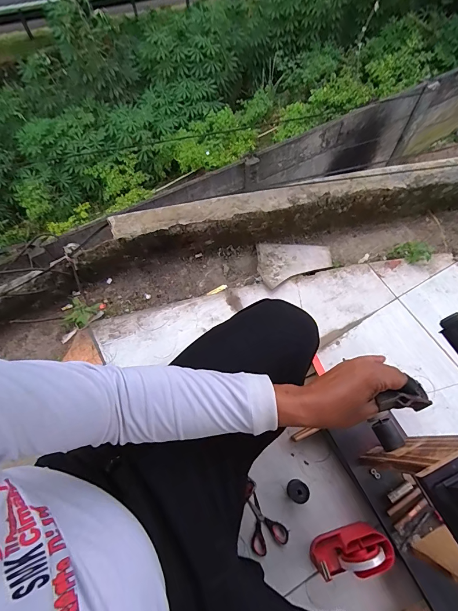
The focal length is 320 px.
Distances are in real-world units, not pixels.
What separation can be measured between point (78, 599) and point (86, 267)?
830mm

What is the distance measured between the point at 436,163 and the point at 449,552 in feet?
3.207

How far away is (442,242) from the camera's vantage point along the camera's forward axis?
1038 millimetres

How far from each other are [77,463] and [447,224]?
1203 millimetres

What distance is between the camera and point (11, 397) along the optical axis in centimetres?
27.0

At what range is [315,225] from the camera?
1030 mm

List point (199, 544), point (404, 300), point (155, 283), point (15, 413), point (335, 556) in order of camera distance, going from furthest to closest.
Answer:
point (155, 283) > point (404, 300) > point (335, 556) > point (199, 544) > point (15, 413)

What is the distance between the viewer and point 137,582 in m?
0.357

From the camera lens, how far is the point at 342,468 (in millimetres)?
760

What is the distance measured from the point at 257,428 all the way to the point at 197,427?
77 mm

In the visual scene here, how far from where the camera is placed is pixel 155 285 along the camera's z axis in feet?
3.339

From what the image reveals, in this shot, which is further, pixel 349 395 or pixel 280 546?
pixel 280 546

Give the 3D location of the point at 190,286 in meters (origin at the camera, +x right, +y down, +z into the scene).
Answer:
(-0.121, -0.061, 1.014)

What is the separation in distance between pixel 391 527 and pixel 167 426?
22.68 inches

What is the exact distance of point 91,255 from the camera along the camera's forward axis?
95.3cm

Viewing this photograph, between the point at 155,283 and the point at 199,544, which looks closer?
the point at 199,544

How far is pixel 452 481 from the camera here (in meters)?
0.403

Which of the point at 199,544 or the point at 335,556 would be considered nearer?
the point at 199,544

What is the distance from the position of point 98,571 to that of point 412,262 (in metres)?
1.011

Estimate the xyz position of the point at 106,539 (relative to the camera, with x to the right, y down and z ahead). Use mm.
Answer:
(-138, 265, 365)

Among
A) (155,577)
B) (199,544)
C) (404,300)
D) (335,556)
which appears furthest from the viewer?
(404,300)

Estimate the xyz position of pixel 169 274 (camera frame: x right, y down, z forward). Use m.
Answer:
(-0.189, -0.098, 1.024)

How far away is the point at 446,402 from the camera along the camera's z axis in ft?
2.655
